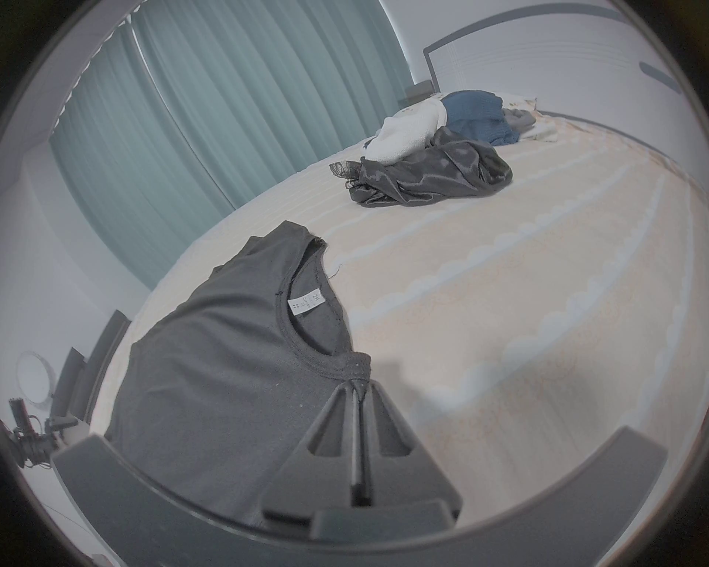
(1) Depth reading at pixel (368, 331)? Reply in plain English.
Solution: Around 14 cm.
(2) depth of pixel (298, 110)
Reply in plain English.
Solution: About 103 cm.
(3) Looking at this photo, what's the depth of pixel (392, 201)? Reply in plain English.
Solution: It's roughly 24 cm from the lens.
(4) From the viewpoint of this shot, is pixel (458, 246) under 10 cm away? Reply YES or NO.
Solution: NO
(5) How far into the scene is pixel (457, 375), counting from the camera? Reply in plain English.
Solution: I'd estimate 9 cm.
